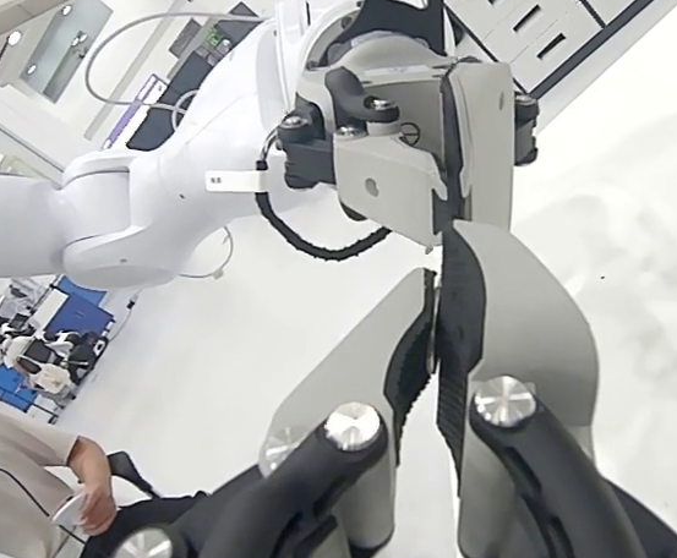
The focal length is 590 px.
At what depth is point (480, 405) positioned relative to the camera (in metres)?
0.08

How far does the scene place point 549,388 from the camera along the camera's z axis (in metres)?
0.09

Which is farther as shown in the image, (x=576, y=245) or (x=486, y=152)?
(x=576, y=245)

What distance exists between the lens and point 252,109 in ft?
1.12

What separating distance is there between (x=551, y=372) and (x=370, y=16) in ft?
0.67

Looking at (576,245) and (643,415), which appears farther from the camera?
(576,245)

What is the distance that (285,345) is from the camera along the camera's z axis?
2971 millimetres

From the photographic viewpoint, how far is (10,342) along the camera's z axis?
16.217 ft

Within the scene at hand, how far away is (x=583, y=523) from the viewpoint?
68 millimetres

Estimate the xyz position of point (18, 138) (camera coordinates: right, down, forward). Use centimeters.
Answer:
(-229.4, -102.4, 441.5)

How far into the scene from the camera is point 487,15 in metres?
1.89

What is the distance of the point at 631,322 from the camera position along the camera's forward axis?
1.044 ft

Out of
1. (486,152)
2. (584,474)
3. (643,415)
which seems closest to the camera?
(584,474)

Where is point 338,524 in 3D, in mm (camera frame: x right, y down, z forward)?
(1, 34, 82)

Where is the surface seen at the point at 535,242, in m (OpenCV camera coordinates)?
(0.158, -0.029, 0.445)

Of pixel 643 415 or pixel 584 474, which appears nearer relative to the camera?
pixel 584 474

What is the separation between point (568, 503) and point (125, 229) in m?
0.42

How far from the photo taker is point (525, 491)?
3.00 inches

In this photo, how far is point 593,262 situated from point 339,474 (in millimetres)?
341

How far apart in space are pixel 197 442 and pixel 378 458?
323.3cm

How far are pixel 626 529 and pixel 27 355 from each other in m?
5.53

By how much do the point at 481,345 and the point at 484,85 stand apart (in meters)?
0.08

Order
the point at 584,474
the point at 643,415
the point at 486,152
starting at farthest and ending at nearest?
the point at 643,415, the point at 486,152, the point at 584,474
